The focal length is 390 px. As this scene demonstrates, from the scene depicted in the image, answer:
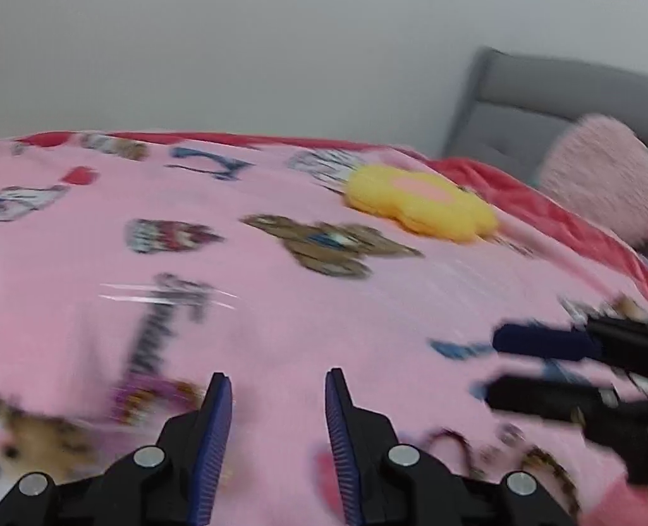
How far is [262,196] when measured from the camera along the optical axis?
25.53 inches

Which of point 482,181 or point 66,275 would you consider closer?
point 66,275

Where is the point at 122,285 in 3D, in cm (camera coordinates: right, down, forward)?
(-18.4, 1.9, 32.3)

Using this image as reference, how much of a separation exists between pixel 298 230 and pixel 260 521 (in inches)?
16.24

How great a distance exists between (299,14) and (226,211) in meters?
0.999

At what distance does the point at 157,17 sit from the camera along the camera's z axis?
99.2 cm

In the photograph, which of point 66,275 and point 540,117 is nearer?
point 66,275

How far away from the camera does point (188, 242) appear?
0.425 m

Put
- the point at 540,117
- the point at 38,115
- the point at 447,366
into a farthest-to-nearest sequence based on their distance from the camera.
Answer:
the point at 540,117, the point at 38,115, the point at 447,366

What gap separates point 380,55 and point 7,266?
140.4cm

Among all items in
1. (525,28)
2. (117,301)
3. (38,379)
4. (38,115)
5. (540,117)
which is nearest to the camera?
(38,379)

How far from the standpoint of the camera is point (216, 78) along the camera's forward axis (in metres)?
1.165

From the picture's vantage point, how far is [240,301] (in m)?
0.345

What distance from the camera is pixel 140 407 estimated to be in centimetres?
21.0

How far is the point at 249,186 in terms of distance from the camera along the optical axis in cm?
68.9

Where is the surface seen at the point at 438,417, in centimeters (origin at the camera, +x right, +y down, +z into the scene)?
(8.8, 11.4, 26.7)

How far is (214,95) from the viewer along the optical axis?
1.189 m

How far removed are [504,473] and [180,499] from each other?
24.6 centimetres

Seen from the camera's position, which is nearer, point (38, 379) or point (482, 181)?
point (38, 379)

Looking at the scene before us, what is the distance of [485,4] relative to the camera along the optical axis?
134.4 centimetres

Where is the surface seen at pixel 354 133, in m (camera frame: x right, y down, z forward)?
(0.123, -0.497, 1.430)

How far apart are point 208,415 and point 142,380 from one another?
16.9cm

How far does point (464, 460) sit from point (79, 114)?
136.8cm
